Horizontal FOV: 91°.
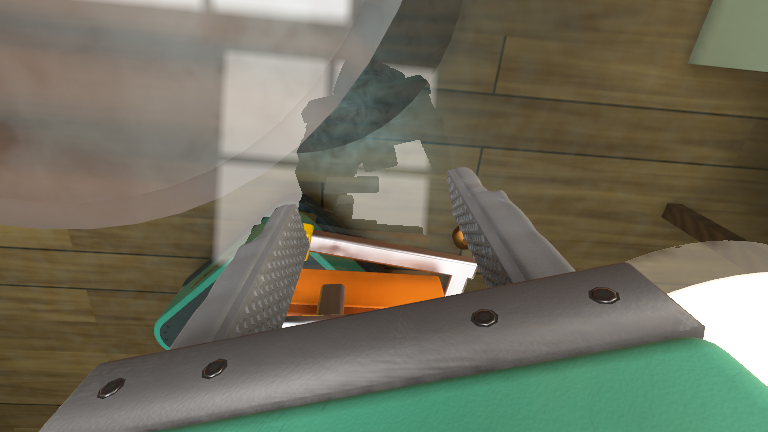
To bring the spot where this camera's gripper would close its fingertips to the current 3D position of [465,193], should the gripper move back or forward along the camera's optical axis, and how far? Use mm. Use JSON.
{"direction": "back", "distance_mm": 38}

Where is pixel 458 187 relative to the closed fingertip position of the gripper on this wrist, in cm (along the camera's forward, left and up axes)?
(-3.0, -3.5, 0.8)

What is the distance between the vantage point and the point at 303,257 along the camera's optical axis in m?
0.177

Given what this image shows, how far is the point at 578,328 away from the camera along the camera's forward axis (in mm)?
60

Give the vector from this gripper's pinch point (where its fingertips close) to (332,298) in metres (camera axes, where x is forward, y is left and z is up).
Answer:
(-0.006, 0.020, -0.042)

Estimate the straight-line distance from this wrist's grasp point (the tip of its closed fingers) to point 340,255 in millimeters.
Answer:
47

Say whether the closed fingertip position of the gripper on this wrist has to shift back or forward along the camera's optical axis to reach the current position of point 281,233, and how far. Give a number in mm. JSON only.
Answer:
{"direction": "back", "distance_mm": 31}

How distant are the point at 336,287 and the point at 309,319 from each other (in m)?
0.040

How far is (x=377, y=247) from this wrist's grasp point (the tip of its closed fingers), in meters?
0.039

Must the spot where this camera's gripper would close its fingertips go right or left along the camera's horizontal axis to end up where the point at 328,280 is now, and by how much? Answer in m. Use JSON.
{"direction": "left", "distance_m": 0.028}

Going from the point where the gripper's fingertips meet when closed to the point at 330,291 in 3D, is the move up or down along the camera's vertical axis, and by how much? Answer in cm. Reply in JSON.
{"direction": "down", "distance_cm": 4.0}

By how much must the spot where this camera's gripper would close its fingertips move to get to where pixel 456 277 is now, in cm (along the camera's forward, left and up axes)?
(4.3, -4.8, -4.0)

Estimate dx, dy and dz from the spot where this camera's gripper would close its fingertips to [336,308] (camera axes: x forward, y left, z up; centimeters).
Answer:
(-1.3, 1.8, -4.5)

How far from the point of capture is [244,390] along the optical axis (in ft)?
0.210

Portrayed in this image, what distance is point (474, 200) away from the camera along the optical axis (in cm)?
14.0

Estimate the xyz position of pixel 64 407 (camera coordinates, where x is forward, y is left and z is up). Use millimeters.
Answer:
(70, 59, -35)

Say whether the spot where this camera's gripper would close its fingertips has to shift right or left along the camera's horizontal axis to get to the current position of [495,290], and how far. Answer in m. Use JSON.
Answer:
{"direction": "right", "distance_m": 0.026}

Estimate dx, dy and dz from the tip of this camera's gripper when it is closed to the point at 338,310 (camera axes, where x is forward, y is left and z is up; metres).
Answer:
(-0.014, 0.017, -0.046)
